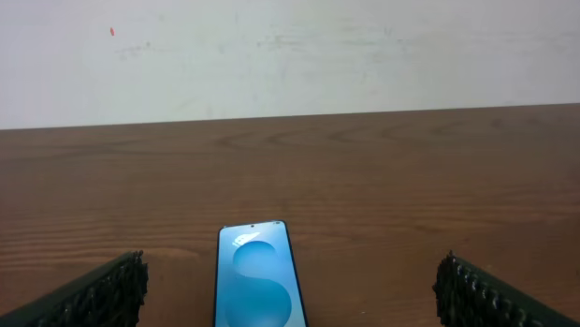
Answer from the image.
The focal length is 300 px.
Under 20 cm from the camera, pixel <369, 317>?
no
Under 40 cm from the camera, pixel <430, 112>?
no
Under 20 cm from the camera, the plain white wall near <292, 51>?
no
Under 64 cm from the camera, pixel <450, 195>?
yes
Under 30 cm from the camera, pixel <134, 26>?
no
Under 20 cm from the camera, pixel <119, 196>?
no
